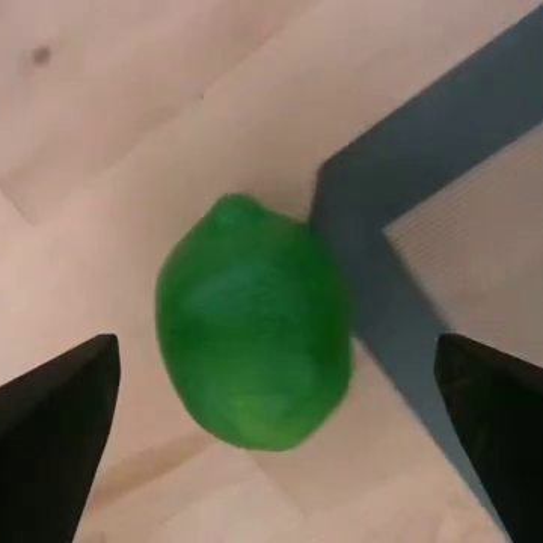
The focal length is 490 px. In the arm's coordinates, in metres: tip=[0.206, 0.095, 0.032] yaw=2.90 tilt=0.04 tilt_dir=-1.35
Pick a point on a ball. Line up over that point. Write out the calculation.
Ball: at (255, 320)
Where the gripper would land: (275, 355)
Offset right in the picture ≈ -0.005 m
Offset up in the picture ≈ 0.008 m
Picture right, in the arm's axes = (cos(yaw), sin(yaw)) = (cos(2.90), sin(2.90)) = (-0.971, 0.239)
Picture up, in the arm's axes = (-sin(yaw), cos(yaw)) = (-0.239, -0.971)
Move = offset right × picture right + offset up × picture up = -0.005 × (-0.971, 0.239) + 0.008 × (-0.239, -0.971) = (0.003, -0.009) m
New position = tip + move = (0.206, 0.095) + (0.003, -0.009) = (0.209, 0.086) m
Length of the move = √(0.003² + (-0.009)²) = 0.009 m
Already lined up (within 0.02 m)? 0.009 < 0.02, so yes
